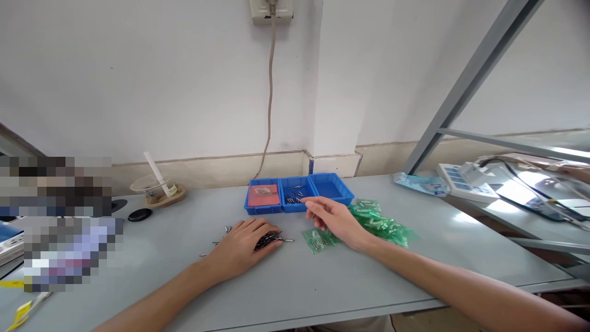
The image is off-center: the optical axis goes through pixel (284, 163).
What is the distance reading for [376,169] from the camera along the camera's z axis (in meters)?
0.675

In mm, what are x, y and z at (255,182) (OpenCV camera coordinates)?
(-101, 85, 500)

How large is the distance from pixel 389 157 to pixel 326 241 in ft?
1.808

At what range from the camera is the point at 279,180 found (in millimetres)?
493

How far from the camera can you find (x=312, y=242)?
12.59 inches

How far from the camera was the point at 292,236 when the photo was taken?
0.336 meters

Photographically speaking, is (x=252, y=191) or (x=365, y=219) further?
(x=252, y=191)

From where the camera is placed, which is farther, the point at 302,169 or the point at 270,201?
the point at 302,169

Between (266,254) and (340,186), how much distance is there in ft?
1.027

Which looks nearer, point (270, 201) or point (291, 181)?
point (270, 201)

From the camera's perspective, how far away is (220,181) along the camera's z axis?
0.617m

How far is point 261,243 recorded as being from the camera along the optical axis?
12.44 inches

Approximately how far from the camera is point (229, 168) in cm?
57.4

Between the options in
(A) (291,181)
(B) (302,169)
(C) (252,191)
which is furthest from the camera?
(B) (302,169)

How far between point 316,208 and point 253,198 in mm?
182

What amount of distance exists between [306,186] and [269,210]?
17.4 cm

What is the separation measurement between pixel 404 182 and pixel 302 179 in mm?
331

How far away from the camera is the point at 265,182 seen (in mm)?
499

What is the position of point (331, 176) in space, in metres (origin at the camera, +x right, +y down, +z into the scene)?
(0.163, 0.057, 0.512)

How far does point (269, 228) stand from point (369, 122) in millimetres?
537

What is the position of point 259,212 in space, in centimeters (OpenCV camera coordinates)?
(-7.0, 17.3, 39.7)

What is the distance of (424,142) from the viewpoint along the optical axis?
1.539 ft

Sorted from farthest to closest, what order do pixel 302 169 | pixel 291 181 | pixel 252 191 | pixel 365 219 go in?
pixel 302 169, pixel 291 181, pixel 252 191, pixel 365 219
